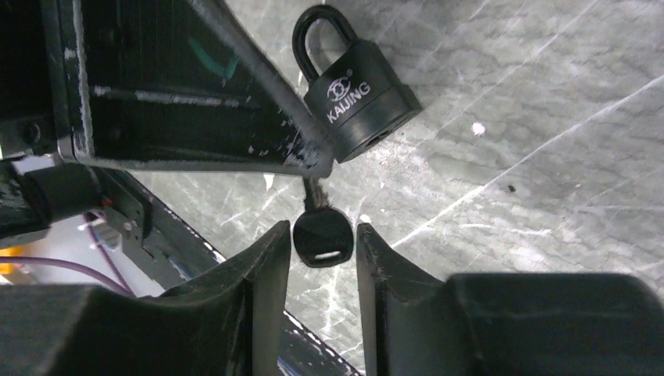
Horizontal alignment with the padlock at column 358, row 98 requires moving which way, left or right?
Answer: right
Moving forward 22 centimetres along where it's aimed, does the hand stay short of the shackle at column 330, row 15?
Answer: no
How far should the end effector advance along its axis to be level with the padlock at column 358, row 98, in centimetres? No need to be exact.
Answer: 7
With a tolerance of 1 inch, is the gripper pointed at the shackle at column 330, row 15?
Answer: no
